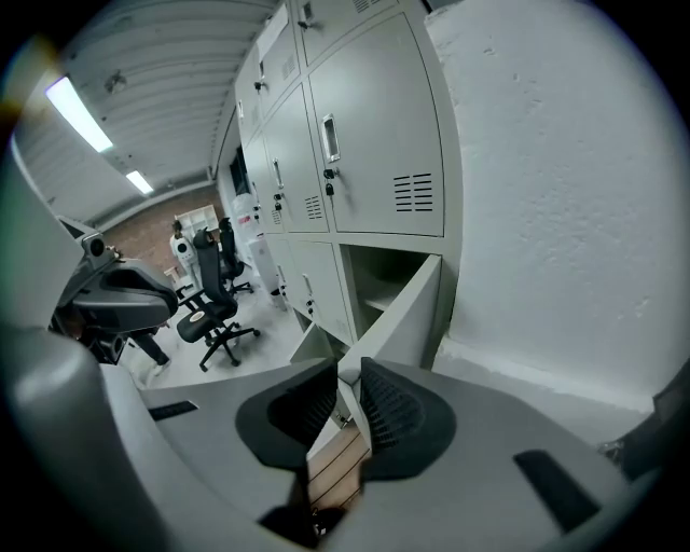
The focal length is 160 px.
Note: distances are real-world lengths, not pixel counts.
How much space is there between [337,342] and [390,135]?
0.976 metres

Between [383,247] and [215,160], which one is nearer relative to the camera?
[383,247]

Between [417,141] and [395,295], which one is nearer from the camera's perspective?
[417,141]

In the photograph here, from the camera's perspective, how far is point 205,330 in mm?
1065

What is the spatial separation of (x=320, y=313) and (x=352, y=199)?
548mm

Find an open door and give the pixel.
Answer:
(409,311)

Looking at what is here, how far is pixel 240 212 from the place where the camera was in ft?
5.318

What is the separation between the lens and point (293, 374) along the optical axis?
0.080 metres

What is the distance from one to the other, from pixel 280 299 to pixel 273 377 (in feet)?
6.456

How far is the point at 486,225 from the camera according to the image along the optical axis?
0.157m

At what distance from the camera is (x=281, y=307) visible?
193.4 centimetres

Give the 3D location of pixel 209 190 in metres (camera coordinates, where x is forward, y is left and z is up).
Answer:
(3.632, 4.109, 2.588)

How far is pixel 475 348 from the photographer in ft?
0.739

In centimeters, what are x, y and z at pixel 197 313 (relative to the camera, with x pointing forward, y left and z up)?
(118.6, 140.4, -33.4)

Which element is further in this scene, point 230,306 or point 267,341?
point 267,341

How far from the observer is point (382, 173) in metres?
0.268

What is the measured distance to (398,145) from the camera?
223 mm

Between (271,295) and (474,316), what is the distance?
2079 millimetres
